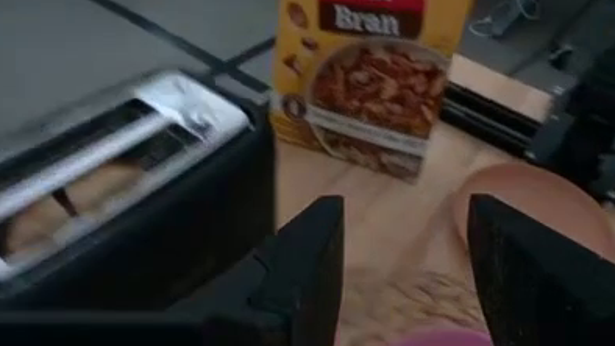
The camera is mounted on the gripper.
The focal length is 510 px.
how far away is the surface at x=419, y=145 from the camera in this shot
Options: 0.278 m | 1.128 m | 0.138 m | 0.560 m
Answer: 0.560 m
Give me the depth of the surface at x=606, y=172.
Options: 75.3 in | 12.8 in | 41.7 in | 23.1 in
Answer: 23.1 in
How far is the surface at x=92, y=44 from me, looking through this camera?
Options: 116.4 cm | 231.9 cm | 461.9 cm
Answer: 231.9 cm
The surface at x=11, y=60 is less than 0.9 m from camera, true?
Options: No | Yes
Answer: No
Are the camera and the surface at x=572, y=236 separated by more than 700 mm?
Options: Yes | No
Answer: No
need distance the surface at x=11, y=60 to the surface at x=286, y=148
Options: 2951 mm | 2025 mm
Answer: 2025 mm
